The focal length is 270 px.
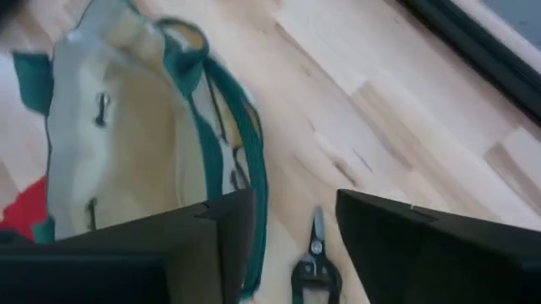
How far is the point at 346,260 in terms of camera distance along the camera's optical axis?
0.847 feet

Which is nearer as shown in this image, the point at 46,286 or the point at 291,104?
the point at 46,286

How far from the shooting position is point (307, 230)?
0.269 metres

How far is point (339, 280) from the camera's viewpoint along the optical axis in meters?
0.253

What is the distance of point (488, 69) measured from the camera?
23.6 cm

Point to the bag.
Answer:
(127,127)

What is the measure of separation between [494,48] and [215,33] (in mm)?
267

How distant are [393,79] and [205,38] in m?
0.207

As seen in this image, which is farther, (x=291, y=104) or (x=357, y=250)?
(x=291, y=104)

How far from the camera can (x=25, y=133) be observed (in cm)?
37.0

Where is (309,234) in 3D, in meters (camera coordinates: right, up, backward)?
(0.038, -0.079, -0.268)

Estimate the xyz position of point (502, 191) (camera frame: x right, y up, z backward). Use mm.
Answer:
(197, -32, -231)

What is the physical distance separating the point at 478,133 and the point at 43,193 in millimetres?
437

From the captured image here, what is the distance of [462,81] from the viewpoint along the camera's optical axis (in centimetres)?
24.5

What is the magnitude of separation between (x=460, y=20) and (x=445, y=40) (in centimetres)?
1.9

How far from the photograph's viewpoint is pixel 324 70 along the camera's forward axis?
27.7 centimetres

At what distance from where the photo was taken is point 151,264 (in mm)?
35

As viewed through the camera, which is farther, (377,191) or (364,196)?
(377,191)
